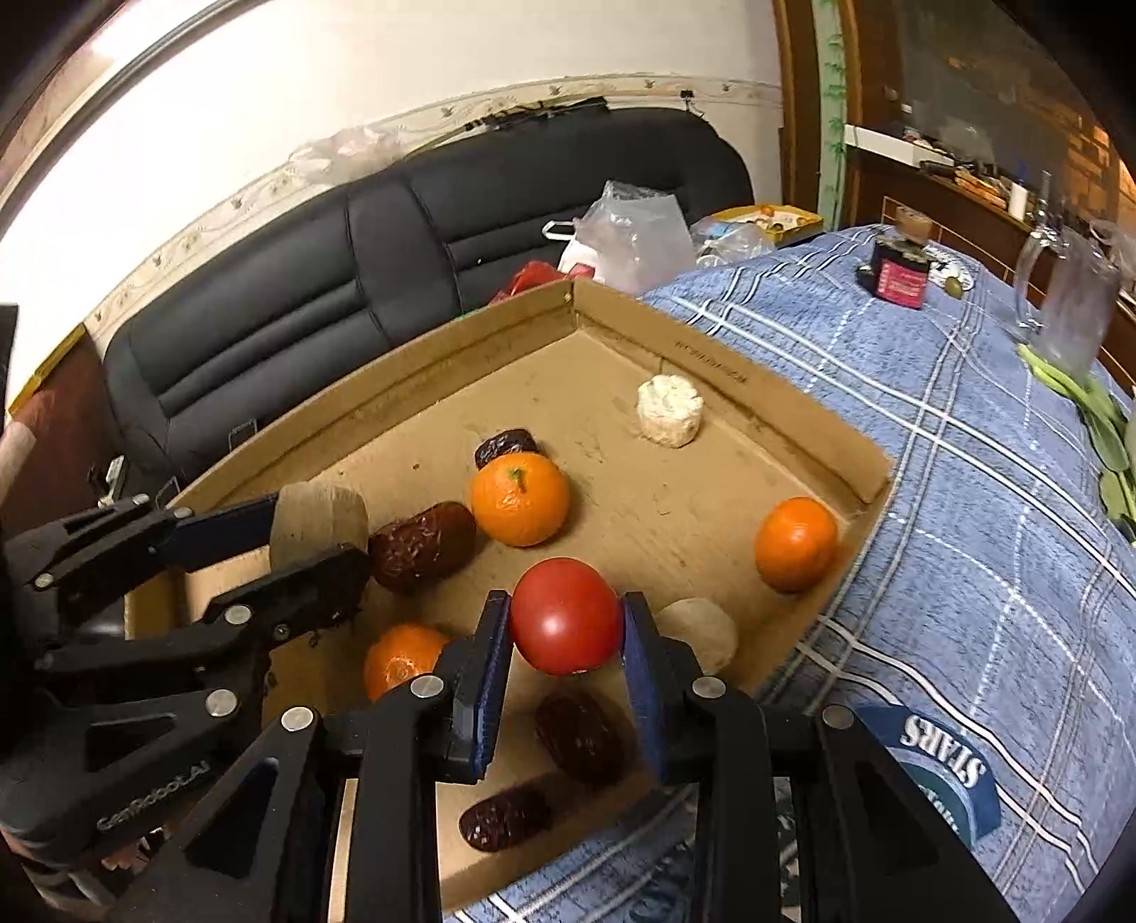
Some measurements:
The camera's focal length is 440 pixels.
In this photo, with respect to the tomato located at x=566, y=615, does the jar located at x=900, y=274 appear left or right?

right

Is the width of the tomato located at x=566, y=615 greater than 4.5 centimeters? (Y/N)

N

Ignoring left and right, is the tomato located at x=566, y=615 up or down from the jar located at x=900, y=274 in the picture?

down

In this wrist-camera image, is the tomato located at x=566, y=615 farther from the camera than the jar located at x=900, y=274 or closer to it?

closer

